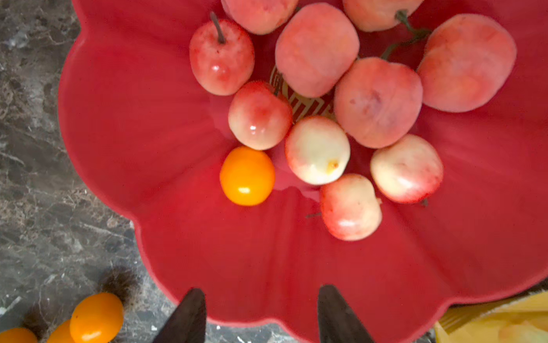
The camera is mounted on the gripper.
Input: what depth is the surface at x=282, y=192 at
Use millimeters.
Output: 177 mm
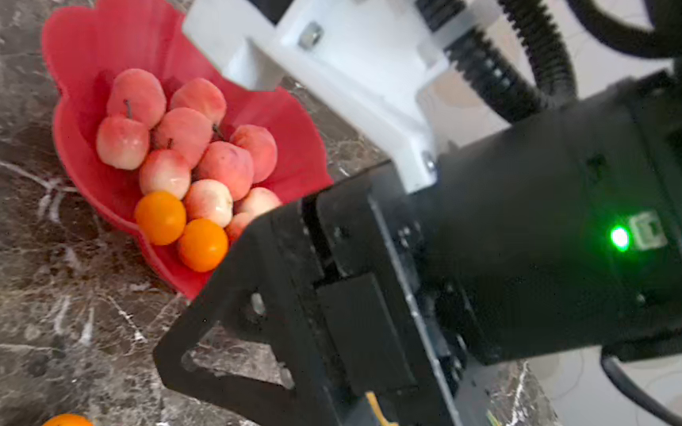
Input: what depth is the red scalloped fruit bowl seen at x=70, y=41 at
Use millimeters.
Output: 312 mm
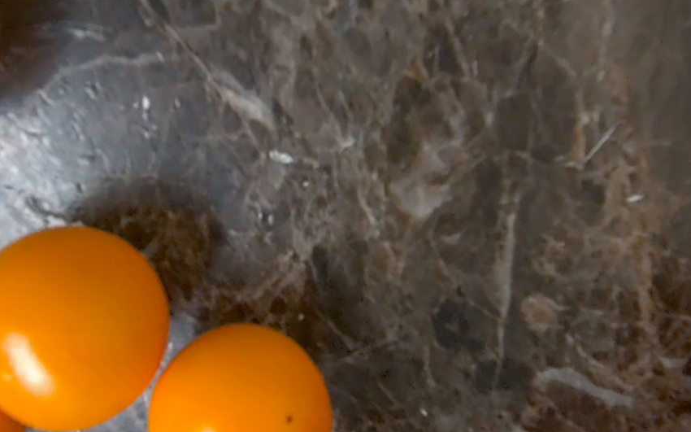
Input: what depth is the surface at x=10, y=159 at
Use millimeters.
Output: 101 mm
